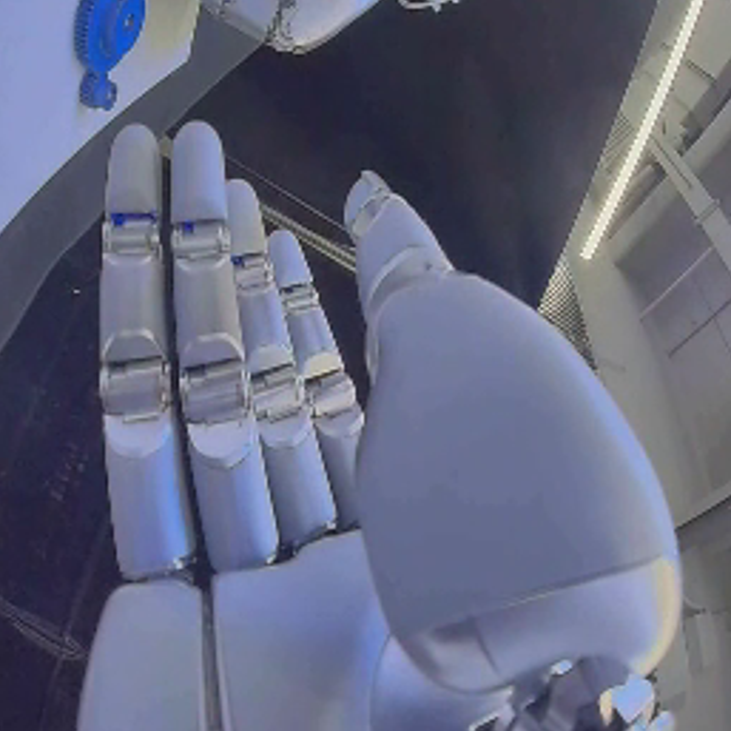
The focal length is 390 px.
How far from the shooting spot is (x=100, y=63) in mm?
173

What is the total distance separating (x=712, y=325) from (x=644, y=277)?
0.668m

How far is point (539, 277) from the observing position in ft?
3.602

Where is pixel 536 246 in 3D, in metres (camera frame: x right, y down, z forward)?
(0.506, -0.277, 1.037)

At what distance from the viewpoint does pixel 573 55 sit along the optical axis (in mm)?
729

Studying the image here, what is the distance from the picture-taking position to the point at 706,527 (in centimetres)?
137.2

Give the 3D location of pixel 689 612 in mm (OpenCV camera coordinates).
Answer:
(1388, 955, 1214)

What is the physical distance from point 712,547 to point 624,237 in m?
1.978

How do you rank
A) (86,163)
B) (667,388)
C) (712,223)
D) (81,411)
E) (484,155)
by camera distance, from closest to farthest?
(86,163), (81,411), (484,155), (712,223), (667,388)

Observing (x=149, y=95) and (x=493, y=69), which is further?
(x=493, y=69)

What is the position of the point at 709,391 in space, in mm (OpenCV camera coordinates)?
(2174, 216, 1833)

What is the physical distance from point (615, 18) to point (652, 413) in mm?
1775

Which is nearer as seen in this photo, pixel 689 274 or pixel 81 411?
pixel 81 411

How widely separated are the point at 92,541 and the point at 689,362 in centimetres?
301.2

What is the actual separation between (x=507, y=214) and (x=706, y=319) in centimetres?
210.4

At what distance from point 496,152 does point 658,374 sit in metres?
2.038

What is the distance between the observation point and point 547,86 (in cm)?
77.8

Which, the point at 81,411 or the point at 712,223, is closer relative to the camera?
the point at 81,411

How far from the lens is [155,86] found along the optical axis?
28.4 cm

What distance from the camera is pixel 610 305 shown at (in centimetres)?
211.3

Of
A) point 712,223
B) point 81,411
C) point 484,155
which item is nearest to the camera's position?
point 81,411

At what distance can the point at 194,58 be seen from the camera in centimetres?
33.7

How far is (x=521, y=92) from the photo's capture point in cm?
78.9
